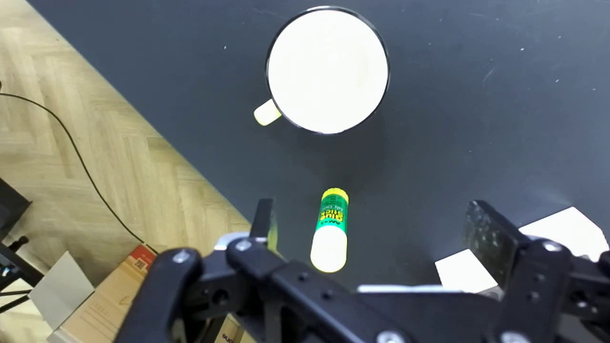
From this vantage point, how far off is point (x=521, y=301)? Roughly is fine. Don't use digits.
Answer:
Eight centimetres
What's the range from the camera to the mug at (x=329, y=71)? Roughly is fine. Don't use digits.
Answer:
Twenty-six centimetres
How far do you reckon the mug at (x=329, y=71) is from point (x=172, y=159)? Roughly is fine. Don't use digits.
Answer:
One hundred eight centimetres
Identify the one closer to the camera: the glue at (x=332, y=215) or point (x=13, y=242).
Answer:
The glue at (x=332, y=215)
